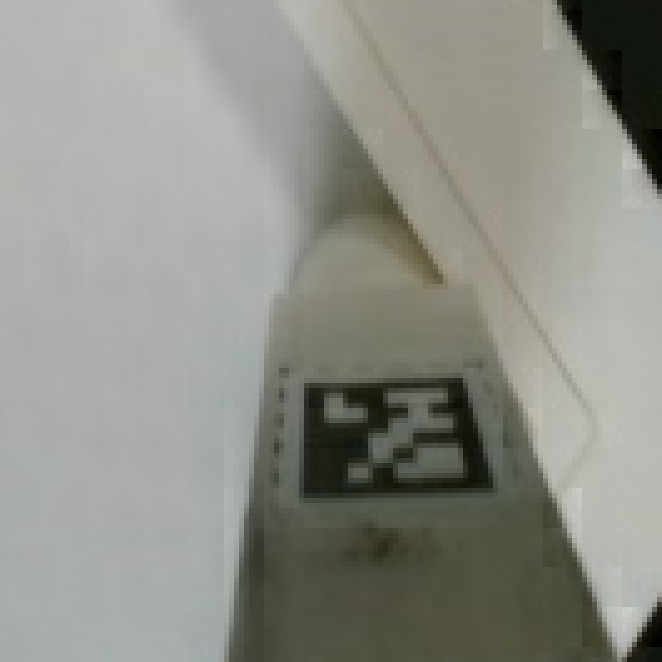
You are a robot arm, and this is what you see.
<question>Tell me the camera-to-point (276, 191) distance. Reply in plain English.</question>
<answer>It's 14.2 cm away.</answer>
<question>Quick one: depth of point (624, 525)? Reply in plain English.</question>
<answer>About 12.4 cm.</answer>
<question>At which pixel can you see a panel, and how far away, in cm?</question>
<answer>(554, 181), 11.6 cm</answer>
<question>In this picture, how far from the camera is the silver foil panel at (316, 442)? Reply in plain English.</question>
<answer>This image doesn't seem to have a silver foil panel in it.</answer>
